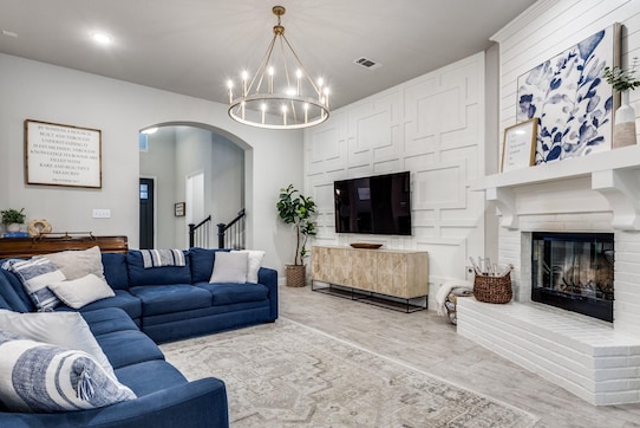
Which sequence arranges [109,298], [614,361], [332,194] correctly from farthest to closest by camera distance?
[332,194] → [109,298] → [614,361]

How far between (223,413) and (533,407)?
1913mm

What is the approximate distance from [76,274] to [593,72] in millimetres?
4450

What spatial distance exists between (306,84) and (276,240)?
268cm

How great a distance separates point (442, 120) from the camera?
15.2ft

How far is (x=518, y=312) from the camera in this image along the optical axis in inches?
122

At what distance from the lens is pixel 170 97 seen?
17.8 feet

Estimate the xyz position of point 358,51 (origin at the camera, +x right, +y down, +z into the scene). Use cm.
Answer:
(42, -180, 420)

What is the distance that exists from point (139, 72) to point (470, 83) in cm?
402

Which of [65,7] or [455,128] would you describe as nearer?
[65,7]

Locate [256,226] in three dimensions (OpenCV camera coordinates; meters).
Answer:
(-1.07, 0.21, 6.27)

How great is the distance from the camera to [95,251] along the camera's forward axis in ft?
11.4

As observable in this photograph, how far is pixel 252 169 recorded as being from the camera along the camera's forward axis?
6.28 m

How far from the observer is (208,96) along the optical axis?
18.3 feet

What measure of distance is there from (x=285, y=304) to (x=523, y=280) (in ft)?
9.37

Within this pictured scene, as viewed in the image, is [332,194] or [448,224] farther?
[332,194]

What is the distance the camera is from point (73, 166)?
15.1 feet

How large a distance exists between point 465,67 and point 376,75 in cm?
108

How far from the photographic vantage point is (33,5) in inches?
130

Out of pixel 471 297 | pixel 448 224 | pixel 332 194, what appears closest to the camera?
pixel 471 297

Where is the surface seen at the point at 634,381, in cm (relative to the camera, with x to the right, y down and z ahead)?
(191, 102, 227)

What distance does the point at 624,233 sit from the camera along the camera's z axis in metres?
2.57

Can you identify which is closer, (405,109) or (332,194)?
(405,109)
